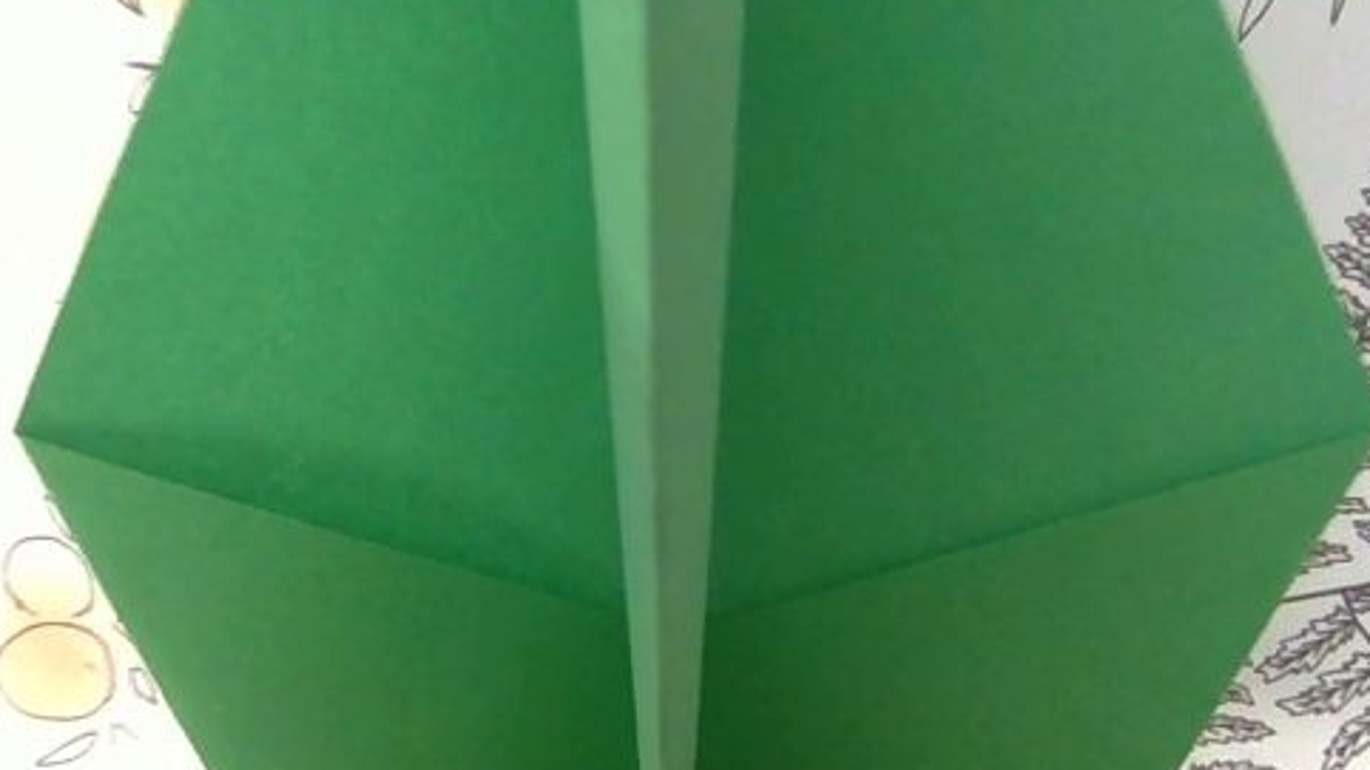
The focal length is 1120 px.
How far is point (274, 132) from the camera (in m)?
0.079
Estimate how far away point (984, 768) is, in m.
0.088
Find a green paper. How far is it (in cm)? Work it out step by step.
Position in the image: (552, 251)
Edges: (32, 389), (1368, 389)
Size in the image = 1368 - 32 = 1336 px
Physical size: about 10.0 cm
Distance from the camera = focal length * physical size / size in the image = 1120 * 10.0 / 1336 = 8.4 cm
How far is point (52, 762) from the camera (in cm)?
11.7
